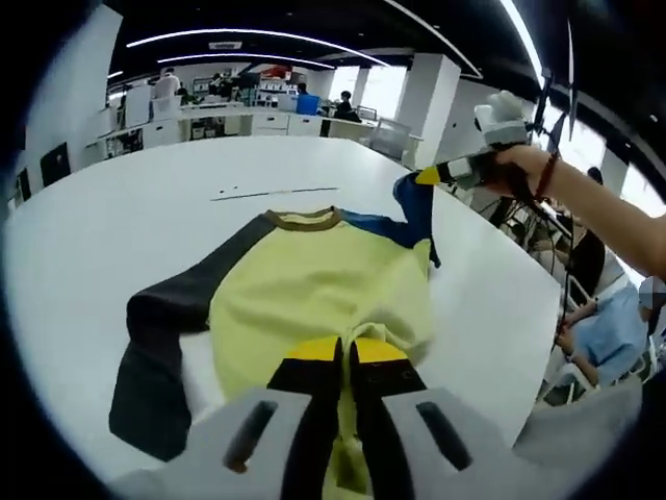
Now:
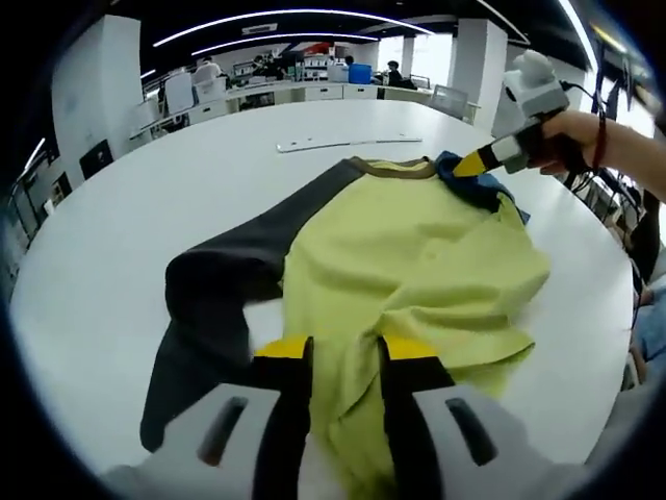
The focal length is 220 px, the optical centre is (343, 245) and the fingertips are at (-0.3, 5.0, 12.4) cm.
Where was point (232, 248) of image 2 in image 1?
[172, 293]
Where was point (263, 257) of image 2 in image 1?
[194, 302]
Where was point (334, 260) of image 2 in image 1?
[251, 305]
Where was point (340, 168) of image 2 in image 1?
[255, 223]
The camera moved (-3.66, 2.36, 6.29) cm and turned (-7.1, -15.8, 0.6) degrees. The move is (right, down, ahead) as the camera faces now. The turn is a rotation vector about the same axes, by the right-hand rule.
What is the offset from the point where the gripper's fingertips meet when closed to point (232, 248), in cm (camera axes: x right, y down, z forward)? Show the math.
Same point in image 1: (172, 293)
Lens distortion: too large to triangulate
Depth ≈ 14.9 cm
Right of the camera ≈ -8.2 cm
Down from the camera ≈ 0.2 cm
From the fingertips = (right, down, depth) - fingertips = (-8.2, 0.2, 14.9) - (-0.3, 5.0, 12.4) = (-7.9, -4.8, 2.5) cm
Would closing now pinch that exact spot? no
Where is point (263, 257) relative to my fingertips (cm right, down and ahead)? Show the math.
Same point in image 1: (194, 302)
Lens distortion: too large to triangulate
Depth ≈ 15.5 cm
Right of the camera ≈ -5.9 cm
Down from the camera ≈ 0.9 cm
From the fingertips = (right, down, depth) - fingertips = (-5.9, 0.9, 15.5) - (-0.3, 5.0, 12.4) = (-5.6, -4.1, 3.1) cm
Would closing now pinch that exact spot? no
